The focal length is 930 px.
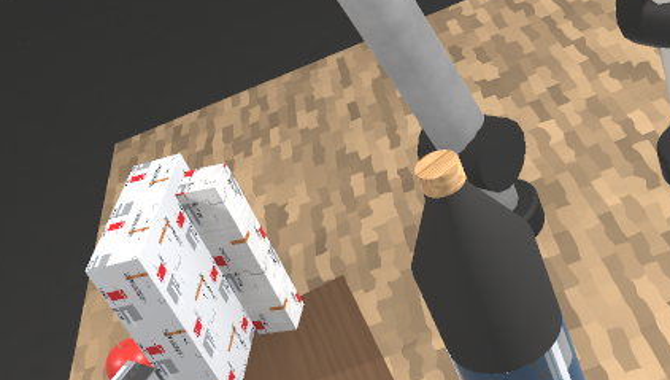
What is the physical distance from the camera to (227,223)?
93.4 centimetres

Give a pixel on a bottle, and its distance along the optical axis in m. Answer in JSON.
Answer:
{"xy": [505, 336], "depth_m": 0.638}

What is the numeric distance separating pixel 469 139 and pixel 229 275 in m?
0.289

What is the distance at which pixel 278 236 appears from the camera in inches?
46.02

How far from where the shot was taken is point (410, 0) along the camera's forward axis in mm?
822

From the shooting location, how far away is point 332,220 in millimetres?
1152

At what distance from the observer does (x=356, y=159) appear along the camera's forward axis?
123.8cm

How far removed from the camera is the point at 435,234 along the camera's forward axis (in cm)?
61.9

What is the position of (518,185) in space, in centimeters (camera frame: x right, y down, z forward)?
(19.8, -0.5, 101.1)

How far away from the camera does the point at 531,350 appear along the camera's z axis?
650 mm

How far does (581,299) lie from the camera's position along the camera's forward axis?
897mm

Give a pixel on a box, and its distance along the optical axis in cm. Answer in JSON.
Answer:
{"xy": [240, 248], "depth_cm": 95.3}

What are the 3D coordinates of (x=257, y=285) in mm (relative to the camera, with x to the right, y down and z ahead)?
(-81, 101, 984)
